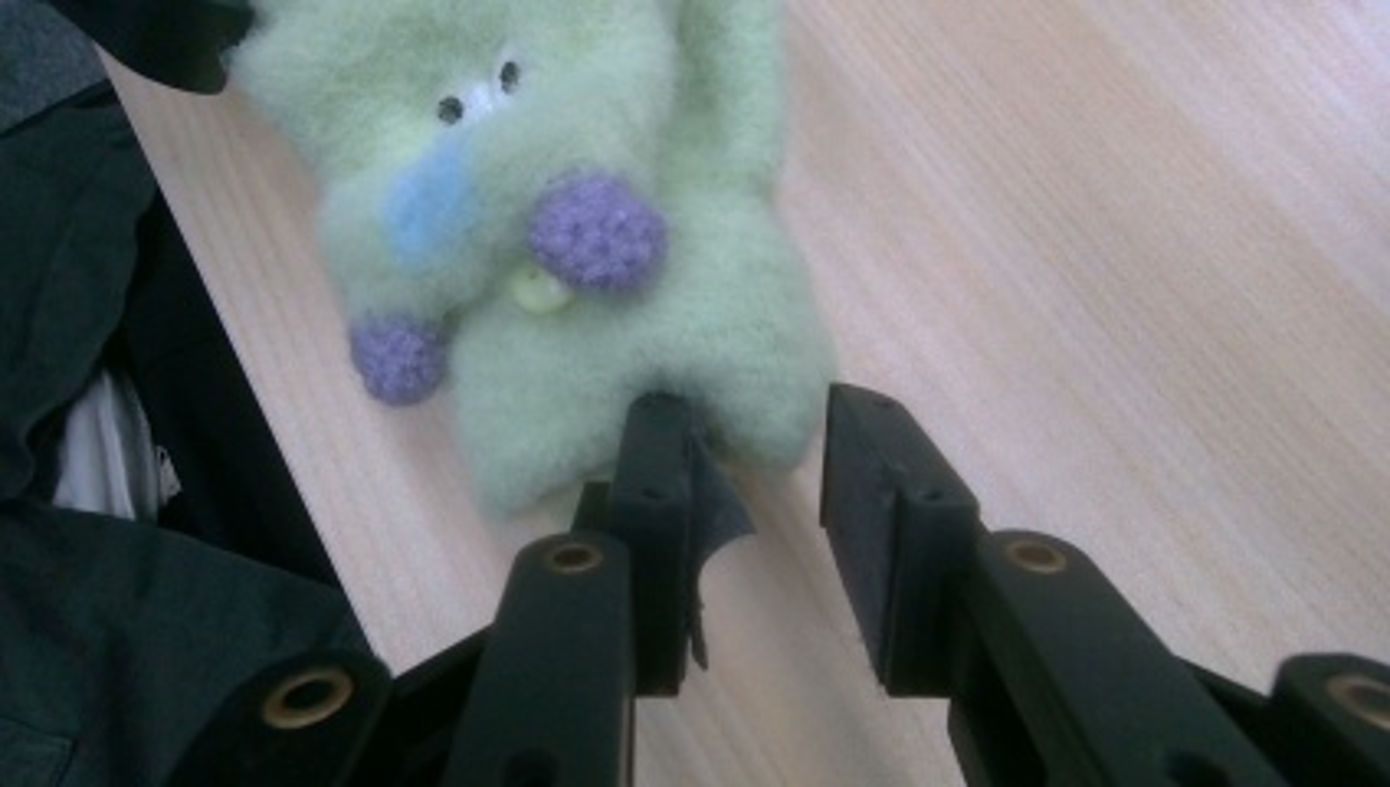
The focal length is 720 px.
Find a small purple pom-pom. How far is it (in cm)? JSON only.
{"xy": [595, 224], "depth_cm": 11.3}
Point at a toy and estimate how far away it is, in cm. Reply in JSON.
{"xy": [539, 139], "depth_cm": 11.6}
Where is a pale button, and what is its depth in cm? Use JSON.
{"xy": [542, 296], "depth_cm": 12.2}
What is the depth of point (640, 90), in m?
0.120
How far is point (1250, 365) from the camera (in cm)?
13.1
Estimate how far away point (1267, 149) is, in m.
0.142
